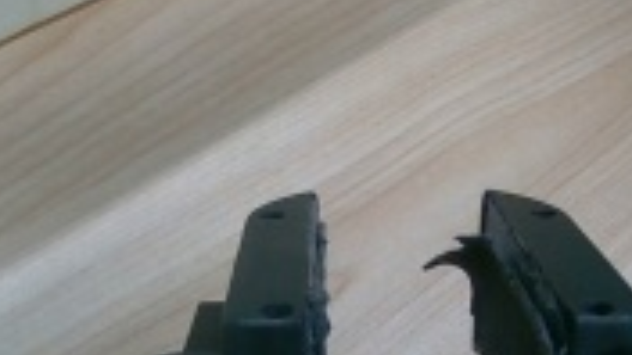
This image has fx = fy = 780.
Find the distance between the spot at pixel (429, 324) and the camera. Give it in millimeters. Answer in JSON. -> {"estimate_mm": 183}
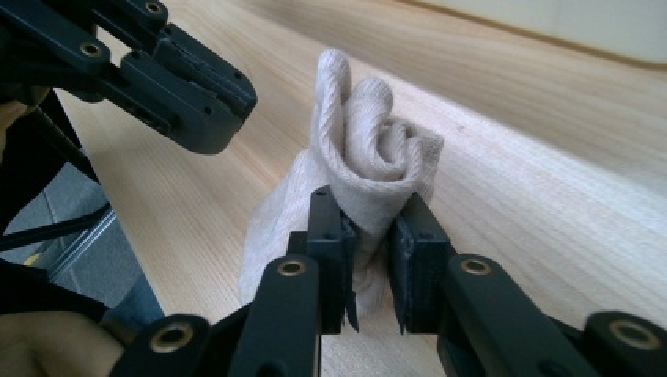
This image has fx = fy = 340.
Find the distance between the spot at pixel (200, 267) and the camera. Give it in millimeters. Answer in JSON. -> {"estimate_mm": 176}
